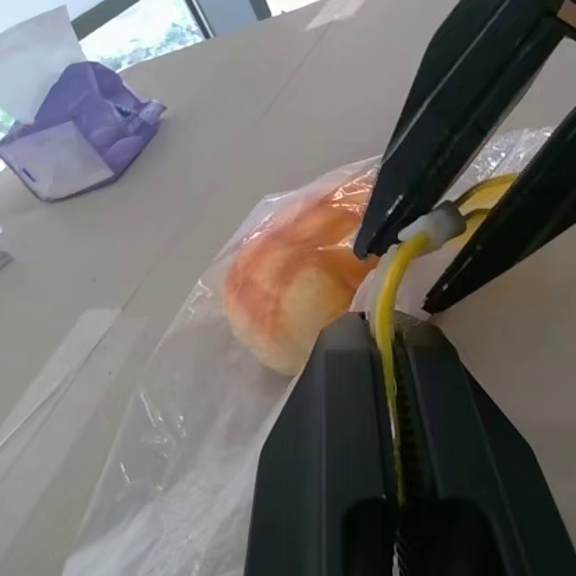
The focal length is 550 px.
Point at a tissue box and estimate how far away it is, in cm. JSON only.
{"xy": [92, 125], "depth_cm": 43.3}
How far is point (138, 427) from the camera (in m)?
0.22
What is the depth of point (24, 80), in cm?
44.0
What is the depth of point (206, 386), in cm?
22.1
